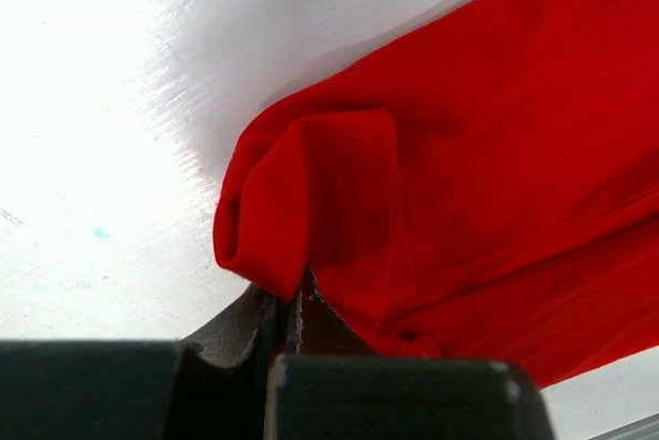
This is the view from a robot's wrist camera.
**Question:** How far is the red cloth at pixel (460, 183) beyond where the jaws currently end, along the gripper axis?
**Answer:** About 0.033 m.

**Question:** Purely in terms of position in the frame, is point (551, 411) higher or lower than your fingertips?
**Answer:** Lower.

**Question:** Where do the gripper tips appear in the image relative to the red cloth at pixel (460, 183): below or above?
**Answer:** Below.

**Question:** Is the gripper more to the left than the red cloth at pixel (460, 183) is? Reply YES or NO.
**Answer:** YES.

